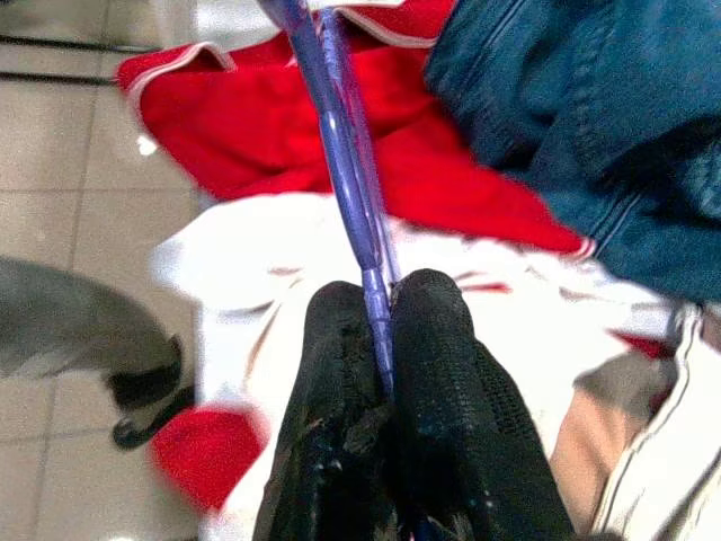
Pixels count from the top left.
The distance between the lens and the spot at pixel (112,225) is ninety centimetres.
In camera coordinates, the spot at pixel (311,237) has a depth of twenty-one centimetres.
Between the spot at pixel (190,169) and the spot at pixel (577,337), the one lying at greater depth is the spot at pixel (190,169).
The vector from the spot at pixel (468,79) to the spot at pixel (190,169) has a length of fourteen centimetres.
Measured from the camera, the spot at pixel (296,212) is twenty-one centimetres away.
As far as I can tell, the spot at pixel (468,79) is twenty-one centimetres from the camera.
The estimated depth of the spot at pixel (632,336) from the camera is nineteen centimetres.
